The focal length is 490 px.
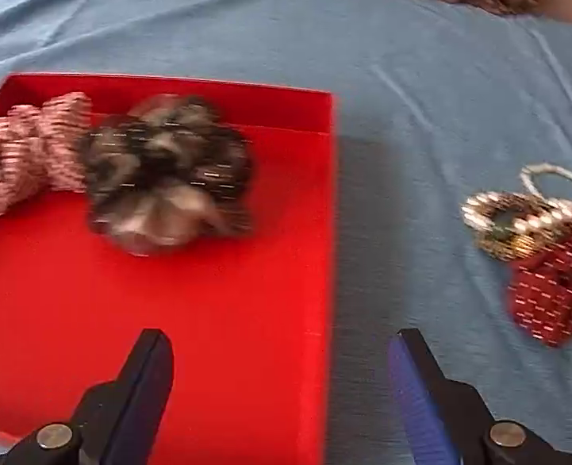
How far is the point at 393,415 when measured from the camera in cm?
21.5

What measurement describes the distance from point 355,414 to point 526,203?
172 millimetres

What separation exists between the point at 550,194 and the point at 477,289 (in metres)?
0.109

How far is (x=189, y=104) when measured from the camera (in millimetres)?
266

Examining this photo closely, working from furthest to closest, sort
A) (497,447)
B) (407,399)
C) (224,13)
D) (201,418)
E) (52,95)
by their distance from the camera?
(224,13) > (52,95) > (201,418) > (407,399) > (497,447)

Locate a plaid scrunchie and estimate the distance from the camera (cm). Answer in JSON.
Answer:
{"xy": [21, 162], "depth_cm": 25.4}

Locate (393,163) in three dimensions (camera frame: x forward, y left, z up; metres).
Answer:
(0.317, -0.071, 0.046)

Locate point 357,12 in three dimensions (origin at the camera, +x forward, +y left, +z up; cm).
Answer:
(44.0, -7.0, 21.5)

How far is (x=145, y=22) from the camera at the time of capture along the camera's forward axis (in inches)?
15.81

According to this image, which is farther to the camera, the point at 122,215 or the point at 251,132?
the point at 251,132

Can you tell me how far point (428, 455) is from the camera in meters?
0.083

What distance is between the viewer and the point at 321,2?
0.449m

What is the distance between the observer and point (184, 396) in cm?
21.4

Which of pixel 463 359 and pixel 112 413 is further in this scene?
pixel 463 359

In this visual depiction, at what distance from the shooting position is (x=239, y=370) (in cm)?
22.3

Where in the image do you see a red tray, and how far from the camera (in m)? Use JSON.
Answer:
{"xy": [97, 317], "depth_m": 0.234}

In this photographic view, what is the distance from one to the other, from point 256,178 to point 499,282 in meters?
0.159

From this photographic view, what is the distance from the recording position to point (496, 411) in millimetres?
217

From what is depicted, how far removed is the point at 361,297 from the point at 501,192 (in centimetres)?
13.3

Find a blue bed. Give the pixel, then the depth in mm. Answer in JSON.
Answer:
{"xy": [446, 78], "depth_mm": 379}
